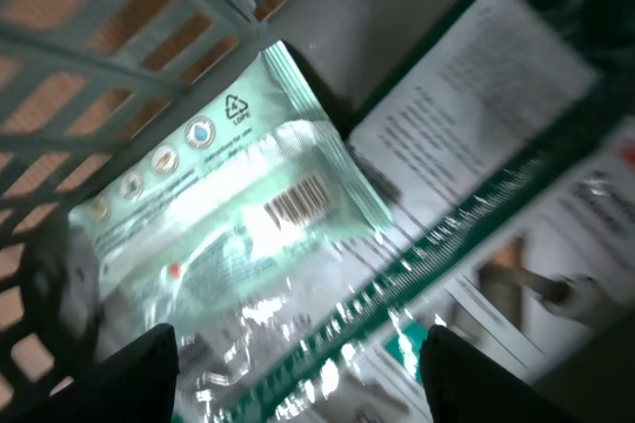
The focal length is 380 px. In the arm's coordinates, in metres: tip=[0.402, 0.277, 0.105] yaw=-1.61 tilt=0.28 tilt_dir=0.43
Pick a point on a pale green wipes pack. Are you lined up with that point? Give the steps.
Pale green wipes pack: at (247, 192)
Spot straight below the gripper: (315, 255)
Offset right in the image ≈ -0.028 m
Offset up in the image ≈ 0.028 m
Image right, in the arm's axes = (cos(yaw), sin(yaw)) = (cos(-1.61), sin(-1.61)) = (-0.039, -0.999)
Image up, in the arm's axes = (-sin(yaw), cos(yaw)) = (0.999, -0.039)
Move = offset right × image right + offset up × image up = -0.028 × (-0.039, -0.999) + 0.028 × (0.999, -0.039) = (0.029, 0.027) m
Goal = tip + move = (0.402, 0.277) + (0.029, 0.027) = (0.431, 0.304) m
Length of the move = √(0.029² + 0.027²) = 0.040 m
Lined up (within 0.02 m)? 0.040 ≥ 0.02, so no
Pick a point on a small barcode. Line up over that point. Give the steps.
Small barcode: at (301, 205)
Spot straight below the gripper: (315, 255)
Offset right in the image ≈ -0.006 m
Offset up in the image ≈ 0.024 m
Image right, in the arm's axes = (cos(yaw), sin(yaw)) = (cos(-1.61), sin(-1.61)) = (-0.039, -0.999)
Image up, in the arm's axes = (-sin(yaw), cos(yaw)) = (0.999, -0.039)
Move = offset right × image right + offset up × image up = -0.006 × (-0.039, -0.999) + 0.024 × (0.999, -0.039) = (0.024, 0.005) m
Goal = tip + move = (0.402, 0.277) + (0.024, 0.005) = (0.426, 0.282) m
Length of the move = √(0.024² + 0.005²) = 0.025 m
Lined up before the move (within 0.02 m)? 0.025 ≥ 0.02, so no
